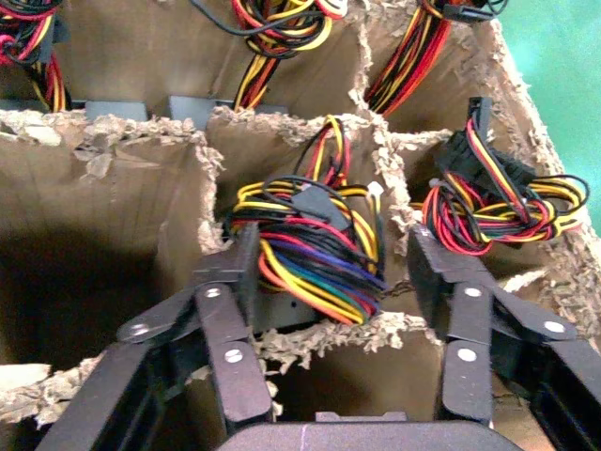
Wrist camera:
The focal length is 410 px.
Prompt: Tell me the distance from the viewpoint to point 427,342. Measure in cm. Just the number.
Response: 19.3

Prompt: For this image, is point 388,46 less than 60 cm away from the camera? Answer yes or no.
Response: yes

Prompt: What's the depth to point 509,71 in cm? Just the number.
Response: 25.4

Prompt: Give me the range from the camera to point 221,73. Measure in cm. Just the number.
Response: 25.2

